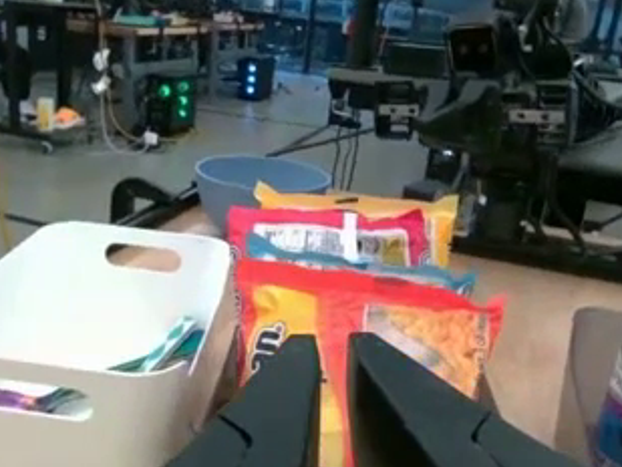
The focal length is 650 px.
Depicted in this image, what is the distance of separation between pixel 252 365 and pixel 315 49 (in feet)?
15.641

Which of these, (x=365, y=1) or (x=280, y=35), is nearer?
(x=365, y=1)

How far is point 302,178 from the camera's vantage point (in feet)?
2.513

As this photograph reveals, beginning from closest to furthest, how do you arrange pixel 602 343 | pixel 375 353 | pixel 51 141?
1. pixel 375 353
2. pixel 602 343
3. pixel 51 141

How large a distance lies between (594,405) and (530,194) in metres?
0.390

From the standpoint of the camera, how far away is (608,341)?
1.376ft

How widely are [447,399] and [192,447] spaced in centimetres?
3.1

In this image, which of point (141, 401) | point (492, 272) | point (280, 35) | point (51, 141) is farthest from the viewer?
point (280, 35)

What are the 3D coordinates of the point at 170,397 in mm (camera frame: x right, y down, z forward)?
(-70, 81, 318)

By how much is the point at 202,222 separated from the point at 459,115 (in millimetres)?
324

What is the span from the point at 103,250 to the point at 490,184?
45.1cm

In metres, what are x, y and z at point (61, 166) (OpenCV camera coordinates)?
(-1.597, -0.430, 4.059)

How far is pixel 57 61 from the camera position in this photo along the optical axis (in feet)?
14.266

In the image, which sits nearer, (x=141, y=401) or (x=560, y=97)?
(x=141, y=401)

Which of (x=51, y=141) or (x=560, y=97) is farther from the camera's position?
(x=51, y=141)

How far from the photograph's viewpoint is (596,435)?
0.359 m

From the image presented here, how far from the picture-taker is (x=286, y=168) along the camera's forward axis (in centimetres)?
78.1

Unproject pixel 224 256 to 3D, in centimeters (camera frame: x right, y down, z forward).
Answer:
(-6.3, 1.7, 46.5)

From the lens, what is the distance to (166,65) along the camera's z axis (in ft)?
15.347

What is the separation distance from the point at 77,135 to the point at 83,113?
167 millimetres

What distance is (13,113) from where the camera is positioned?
4405 millimetres

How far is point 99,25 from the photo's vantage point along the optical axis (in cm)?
424.1

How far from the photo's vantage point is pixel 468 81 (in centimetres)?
57.6
